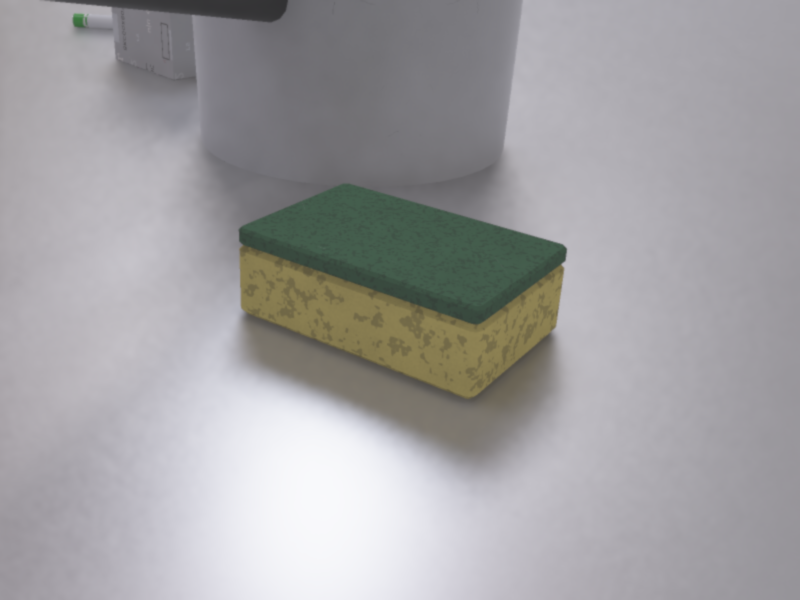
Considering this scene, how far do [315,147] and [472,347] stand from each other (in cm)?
19.5

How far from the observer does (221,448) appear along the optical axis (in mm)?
255

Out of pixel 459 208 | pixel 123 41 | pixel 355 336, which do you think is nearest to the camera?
pixel 355 336

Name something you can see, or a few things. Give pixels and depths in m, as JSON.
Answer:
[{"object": "sponge", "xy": [403, 284], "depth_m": 0.280}]

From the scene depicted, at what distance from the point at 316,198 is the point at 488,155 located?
0.16 m

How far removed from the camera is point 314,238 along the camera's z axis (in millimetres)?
306

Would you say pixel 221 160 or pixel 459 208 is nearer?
pixel 459 208

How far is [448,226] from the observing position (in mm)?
321

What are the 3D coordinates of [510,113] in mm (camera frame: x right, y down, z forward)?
(68, -114, 578)

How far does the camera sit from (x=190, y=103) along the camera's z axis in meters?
0.56

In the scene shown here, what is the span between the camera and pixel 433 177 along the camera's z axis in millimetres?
455

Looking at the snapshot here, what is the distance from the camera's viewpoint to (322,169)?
44.2cm

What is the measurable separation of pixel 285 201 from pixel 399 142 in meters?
0.06

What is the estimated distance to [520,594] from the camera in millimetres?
211

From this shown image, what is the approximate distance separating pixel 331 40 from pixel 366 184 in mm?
69

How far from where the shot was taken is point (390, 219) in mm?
324

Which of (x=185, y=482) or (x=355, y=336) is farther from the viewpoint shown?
(x=355, y=336)

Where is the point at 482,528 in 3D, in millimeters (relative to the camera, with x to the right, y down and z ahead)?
(20, 56, 231)
